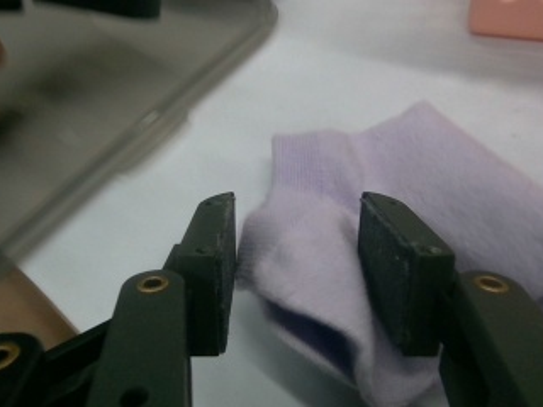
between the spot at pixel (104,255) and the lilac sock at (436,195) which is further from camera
spot at pixel (104,255)
